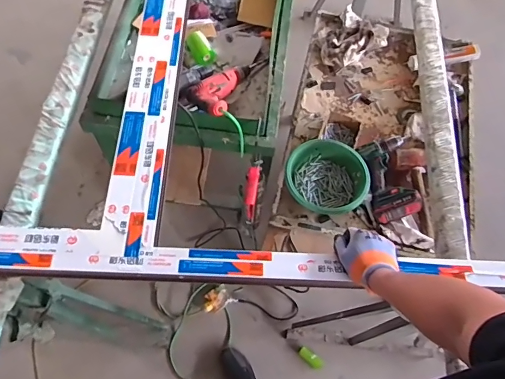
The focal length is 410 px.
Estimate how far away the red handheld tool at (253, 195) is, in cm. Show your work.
Edges: (257, 159), (248, 222)
Real size across the view ≈ 17.5 cm
Apparent size = sqrt((257 - 248)^2 + (222 - 159)^2) = 64 px
Distance from the camera = focal length * real size / apparent size = 410 * 17.5 / 64 = 112.1 cm
